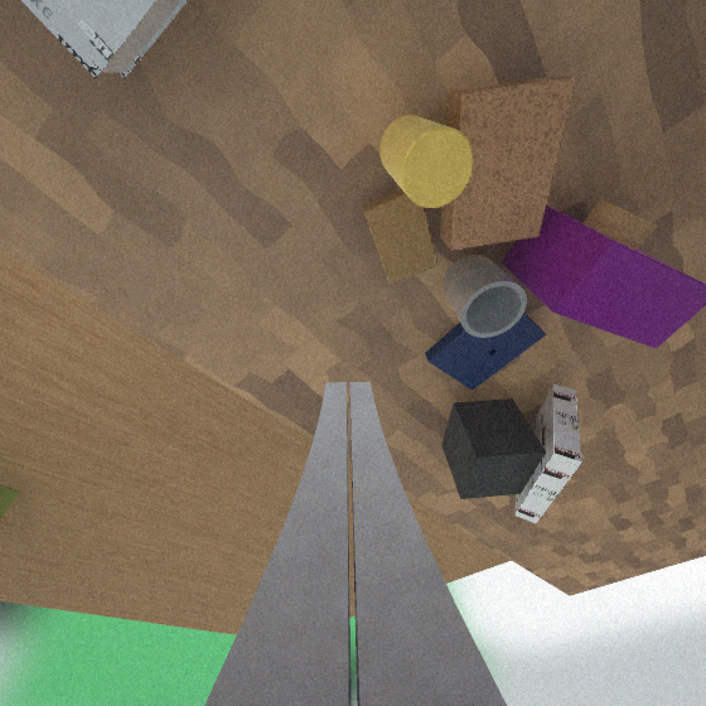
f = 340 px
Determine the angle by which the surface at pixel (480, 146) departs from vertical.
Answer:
90 degrees
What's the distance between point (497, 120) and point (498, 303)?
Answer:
4.8 inches
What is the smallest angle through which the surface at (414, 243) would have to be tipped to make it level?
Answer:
0 degrees
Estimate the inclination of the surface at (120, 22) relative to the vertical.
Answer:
90 degrees
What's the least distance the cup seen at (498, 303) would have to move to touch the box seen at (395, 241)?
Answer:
0.6 inches
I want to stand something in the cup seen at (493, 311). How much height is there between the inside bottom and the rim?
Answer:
1.7 inches
